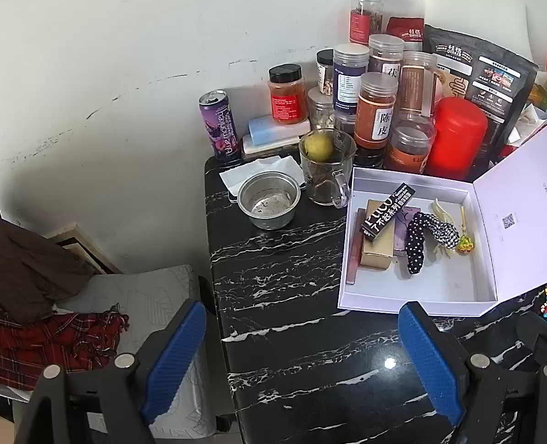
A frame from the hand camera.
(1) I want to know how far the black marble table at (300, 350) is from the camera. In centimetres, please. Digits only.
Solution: 34.4
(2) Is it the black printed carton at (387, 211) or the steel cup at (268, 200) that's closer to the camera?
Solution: black printed carton
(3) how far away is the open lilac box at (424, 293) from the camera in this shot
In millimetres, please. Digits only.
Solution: 358
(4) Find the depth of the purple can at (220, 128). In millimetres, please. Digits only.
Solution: 508
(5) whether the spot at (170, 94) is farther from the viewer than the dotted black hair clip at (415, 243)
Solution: Yes.
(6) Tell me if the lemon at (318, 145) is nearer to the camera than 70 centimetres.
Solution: Yes.
